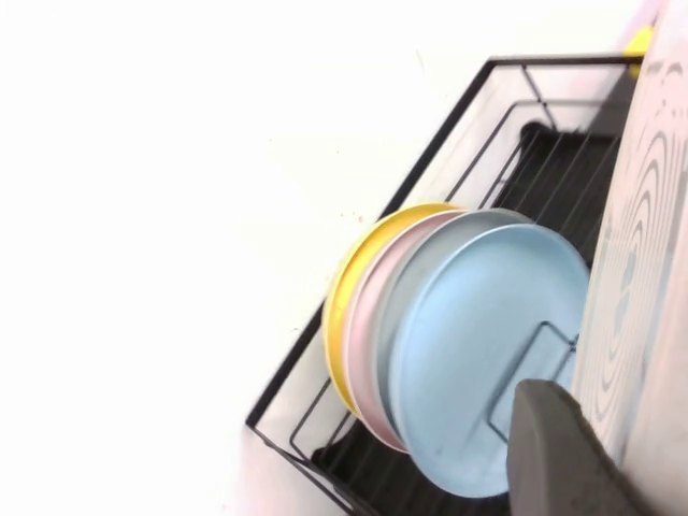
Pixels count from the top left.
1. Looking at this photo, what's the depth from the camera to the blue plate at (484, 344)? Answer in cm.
44.3 cm from the camera.
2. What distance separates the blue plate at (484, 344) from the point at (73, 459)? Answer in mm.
The distance is about 302 mm.
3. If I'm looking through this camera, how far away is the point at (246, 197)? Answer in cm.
Estimated at 49.8 cm.
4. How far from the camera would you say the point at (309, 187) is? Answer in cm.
It's about 52.6 cm away.
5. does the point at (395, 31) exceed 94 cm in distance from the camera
no
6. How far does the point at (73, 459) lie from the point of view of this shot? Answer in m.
It's roughly 0.468 m from the lens.
